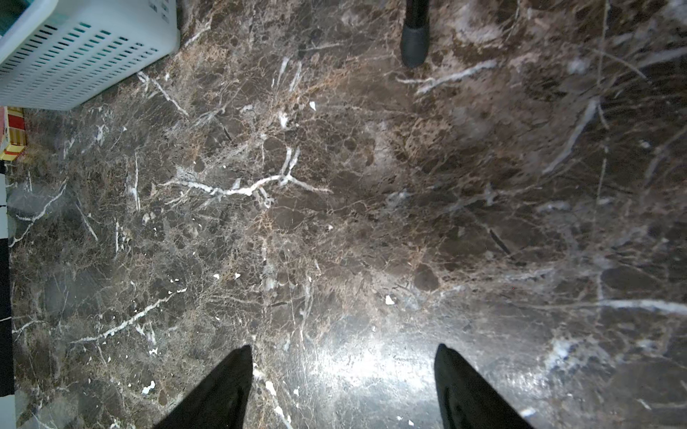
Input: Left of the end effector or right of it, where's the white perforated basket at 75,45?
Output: left
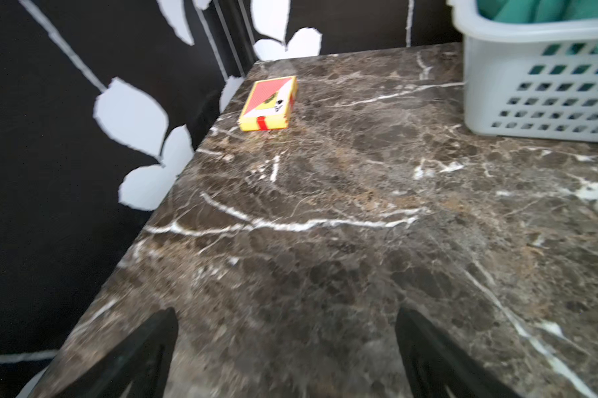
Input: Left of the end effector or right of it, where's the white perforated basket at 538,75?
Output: right
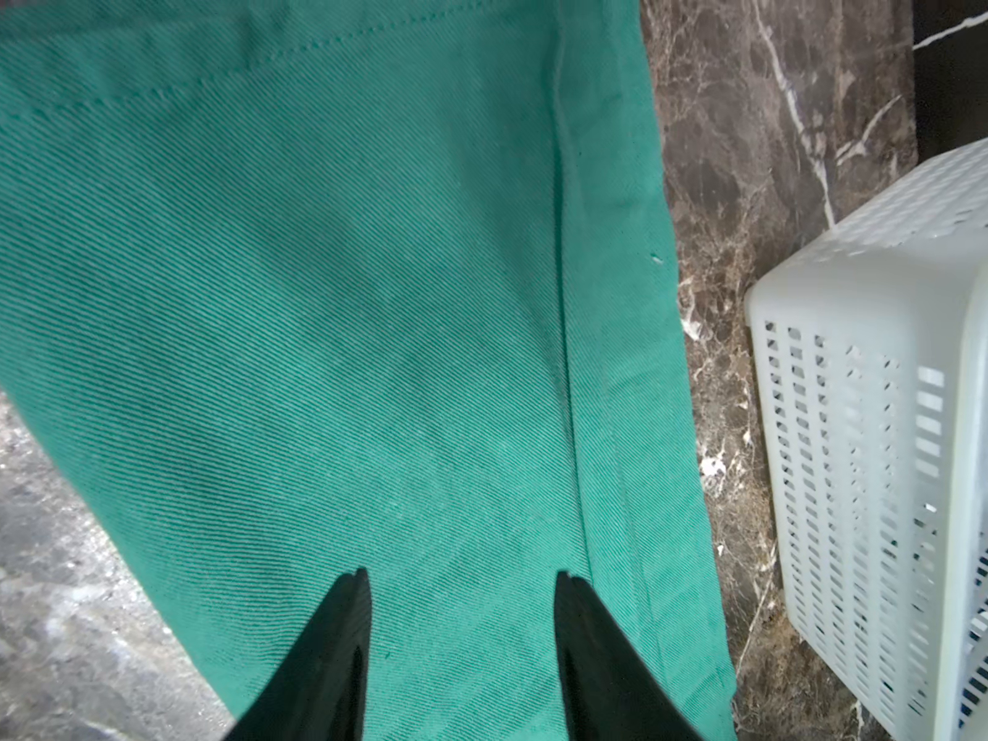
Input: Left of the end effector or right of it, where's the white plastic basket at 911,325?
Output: right
